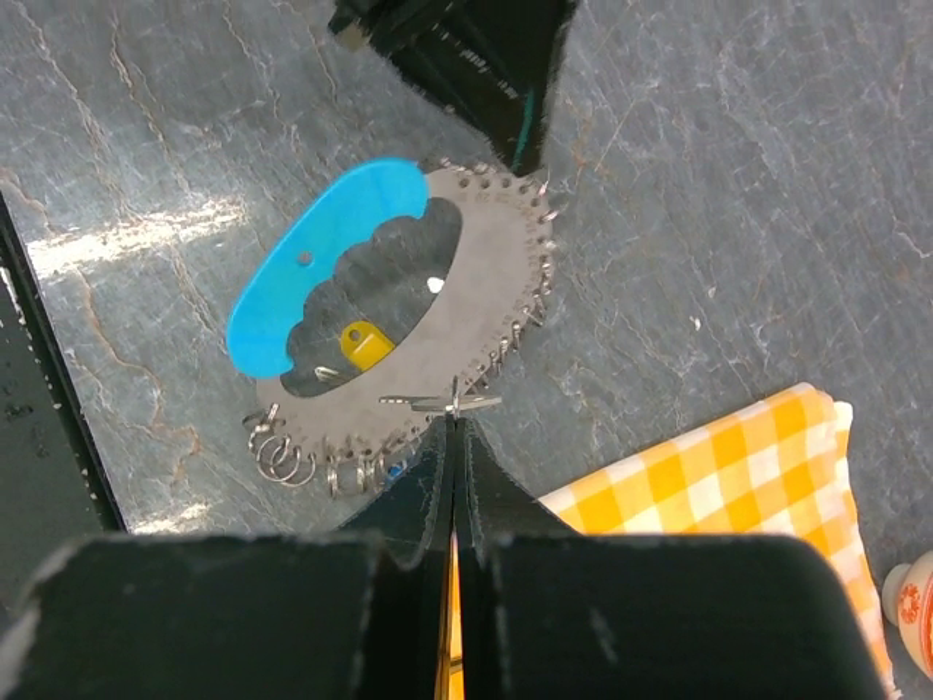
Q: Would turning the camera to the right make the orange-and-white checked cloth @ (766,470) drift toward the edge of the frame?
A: no
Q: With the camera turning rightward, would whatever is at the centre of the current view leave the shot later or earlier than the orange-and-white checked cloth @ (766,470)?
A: earlier
